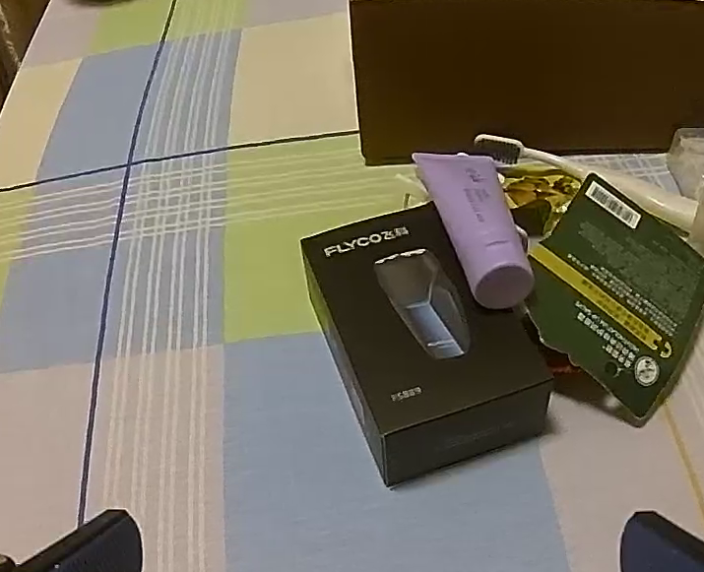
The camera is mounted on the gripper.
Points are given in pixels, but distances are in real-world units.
Going straight from the point at (525, 413) to the point at (256, 52) covers 40.7 cm.
A string stretched from the point at (592, 544) to the point at (590, 258) would measure 14.0 cm.
The point at (590, 258) sits 35.3 cm from the camera.
The distance from the point at (428, 356) to the point at (572, 269) is 8.8 cm.
